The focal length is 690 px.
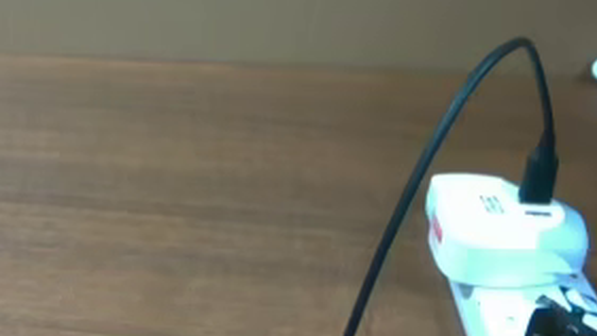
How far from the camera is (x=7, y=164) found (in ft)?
1.503

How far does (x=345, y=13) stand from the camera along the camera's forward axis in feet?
2.011

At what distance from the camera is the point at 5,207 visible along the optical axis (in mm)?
419

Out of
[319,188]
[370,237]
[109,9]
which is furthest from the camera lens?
[109,9]

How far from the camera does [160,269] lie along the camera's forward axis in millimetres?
389

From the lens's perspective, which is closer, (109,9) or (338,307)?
(338,307)

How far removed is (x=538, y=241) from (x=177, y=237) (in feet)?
0.638

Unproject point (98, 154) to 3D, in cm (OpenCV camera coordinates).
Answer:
(-14.3, -0.9, 48.1)

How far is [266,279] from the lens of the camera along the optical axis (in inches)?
15.47

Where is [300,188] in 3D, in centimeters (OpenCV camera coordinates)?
(0.0, 1.3, 47.3)

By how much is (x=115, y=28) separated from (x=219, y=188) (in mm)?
228

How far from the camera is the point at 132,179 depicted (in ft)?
1.507

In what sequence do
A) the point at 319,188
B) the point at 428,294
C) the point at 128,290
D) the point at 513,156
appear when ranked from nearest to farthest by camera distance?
the point at 128,290 → the point at 428,294 → the point at 319,188 → the point at 513,156

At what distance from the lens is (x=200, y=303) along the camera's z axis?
1.215 ft

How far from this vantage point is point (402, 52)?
63.7 cm

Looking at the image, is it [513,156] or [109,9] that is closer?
[513,156]

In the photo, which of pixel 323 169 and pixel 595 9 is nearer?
pixel 323 169

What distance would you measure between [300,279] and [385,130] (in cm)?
19.1

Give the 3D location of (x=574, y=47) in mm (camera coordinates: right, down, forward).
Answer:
(242, -108, 646)

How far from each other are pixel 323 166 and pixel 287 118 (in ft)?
0.242

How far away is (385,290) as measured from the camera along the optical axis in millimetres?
398

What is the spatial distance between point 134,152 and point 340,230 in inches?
6.25

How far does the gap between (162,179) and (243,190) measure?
0.180 feet
